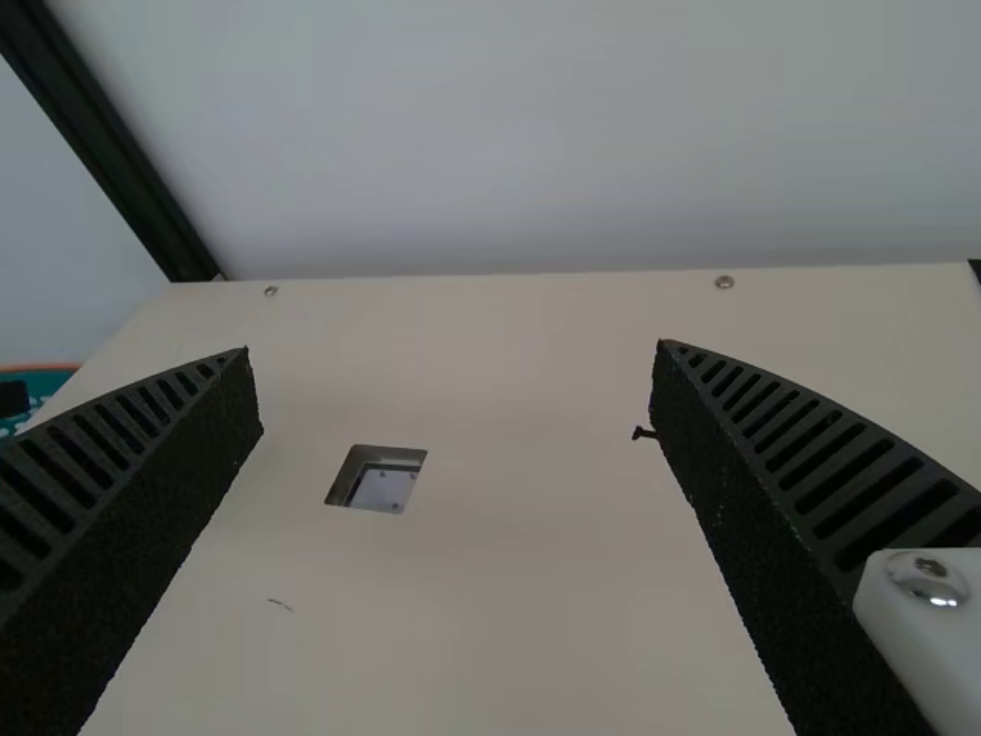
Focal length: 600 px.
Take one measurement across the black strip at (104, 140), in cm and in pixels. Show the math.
Actual span ≈ 5.6 cm
Endpoints: (79, 157), (126, 126)
Span in the image = √((126 - 79)² + (157 - 126)²) = 56 px
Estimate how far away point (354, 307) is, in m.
0.569
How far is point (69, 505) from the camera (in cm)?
7.5
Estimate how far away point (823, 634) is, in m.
0.067
